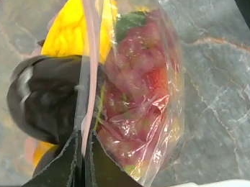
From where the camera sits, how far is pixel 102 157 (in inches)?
4.10

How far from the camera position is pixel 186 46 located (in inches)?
14.49

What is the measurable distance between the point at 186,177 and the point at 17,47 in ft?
1.062

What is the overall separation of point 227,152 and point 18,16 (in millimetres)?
374

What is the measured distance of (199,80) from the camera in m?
0.358

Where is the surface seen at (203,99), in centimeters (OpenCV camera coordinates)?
(9.3, 0.8, 35.4)

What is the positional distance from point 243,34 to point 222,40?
2.3 centimetres

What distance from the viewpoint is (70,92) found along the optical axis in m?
0.152

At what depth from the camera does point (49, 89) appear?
153 millimetres

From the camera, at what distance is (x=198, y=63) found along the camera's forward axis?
1.184 feet

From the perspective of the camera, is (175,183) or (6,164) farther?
(6,164)

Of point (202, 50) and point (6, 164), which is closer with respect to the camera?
point (202, 50)

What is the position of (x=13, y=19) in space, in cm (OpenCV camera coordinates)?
(-18.8, -12.5, 46.0)

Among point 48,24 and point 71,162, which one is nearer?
point 71,162

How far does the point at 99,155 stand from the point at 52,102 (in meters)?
0.058

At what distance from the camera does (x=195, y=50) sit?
364 mm

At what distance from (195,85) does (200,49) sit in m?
0.046

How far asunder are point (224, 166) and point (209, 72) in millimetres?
112

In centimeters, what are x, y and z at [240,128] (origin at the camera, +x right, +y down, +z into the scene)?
(13.0, 4.0, 33.9)

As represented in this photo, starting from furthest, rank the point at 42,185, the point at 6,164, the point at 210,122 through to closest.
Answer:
the point at 6,164 > the point at 210,122 > the point at 42,185

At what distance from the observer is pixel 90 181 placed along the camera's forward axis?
3.23 inches

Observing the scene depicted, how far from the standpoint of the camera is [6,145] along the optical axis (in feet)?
1.434

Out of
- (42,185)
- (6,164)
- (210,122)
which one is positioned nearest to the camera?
(42,185)
